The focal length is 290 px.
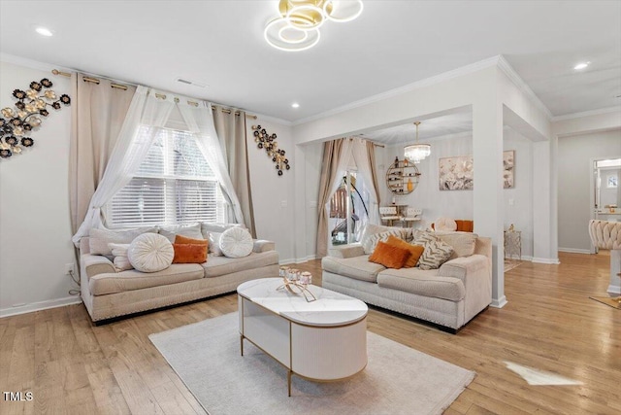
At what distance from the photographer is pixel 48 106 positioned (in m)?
3.43

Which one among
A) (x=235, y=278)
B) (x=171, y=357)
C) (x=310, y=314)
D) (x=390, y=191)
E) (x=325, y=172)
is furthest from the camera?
(x=390, y=191)

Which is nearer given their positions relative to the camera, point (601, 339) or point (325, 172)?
point (601, 339)

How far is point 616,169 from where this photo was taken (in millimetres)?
6367

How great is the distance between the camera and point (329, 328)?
176 cm

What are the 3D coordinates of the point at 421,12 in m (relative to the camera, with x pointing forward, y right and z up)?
(2.46, 0.93, 1.63)

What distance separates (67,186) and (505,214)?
7.61 metres

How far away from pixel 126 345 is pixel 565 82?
591 centimetres

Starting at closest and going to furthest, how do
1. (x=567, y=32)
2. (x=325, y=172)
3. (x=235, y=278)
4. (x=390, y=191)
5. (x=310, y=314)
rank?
(x=310, y=314) → (x=567, y=32) → (x=235, y=278) → (x=325, y=172) → (x=390, y=191)

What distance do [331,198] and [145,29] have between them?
456 centimetres

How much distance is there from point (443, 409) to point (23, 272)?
14.1 feet

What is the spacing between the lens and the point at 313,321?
1.79m

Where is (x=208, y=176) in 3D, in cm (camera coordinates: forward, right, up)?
(479, -167, 51)

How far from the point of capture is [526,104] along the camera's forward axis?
4250 mm

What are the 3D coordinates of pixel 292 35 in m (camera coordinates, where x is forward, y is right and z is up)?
(2.78, -0.17, 1.62)

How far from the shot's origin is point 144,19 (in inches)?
101

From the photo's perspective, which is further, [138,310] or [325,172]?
[325,172]

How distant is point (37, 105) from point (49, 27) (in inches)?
43.0

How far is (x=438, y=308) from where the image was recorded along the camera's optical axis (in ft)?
9.04

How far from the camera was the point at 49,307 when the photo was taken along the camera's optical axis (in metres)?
3.40

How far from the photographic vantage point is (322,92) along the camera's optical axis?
14.0 feet

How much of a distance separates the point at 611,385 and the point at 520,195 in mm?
4953

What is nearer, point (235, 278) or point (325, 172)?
point (235, 278)
